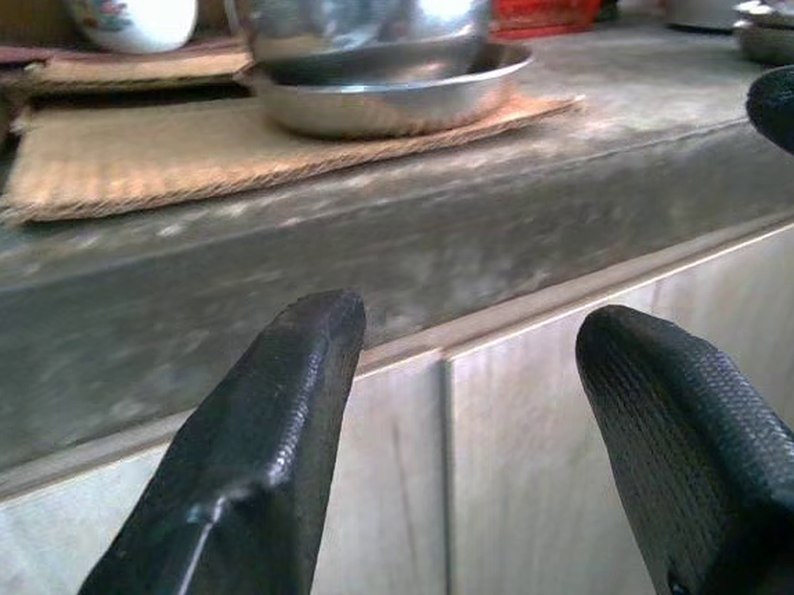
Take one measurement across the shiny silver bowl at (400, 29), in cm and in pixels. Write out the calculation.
Physical span ≈ 12.6 cm
Edge pixels: (245, 36), (487, 26)
Span in the image = √((487 - 245)² + (36 - 26)²) = 242 px
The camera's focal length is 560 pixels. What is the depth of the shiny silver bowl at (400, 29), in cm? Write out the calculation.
Distance = focal length × physical span / span in the image = 560 × 12.6 / 242 = 29.2 cm
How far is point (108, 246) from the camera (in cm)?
20.7
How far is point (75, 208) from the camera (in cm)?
20.8
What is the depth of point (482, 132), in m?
0.28
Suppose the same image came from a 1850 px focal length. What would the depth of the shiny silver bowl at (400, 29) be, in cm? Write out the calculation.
Distance = focal length × physical span / span in the image = 1850 × 12.6 / 242 = 96.3 cm
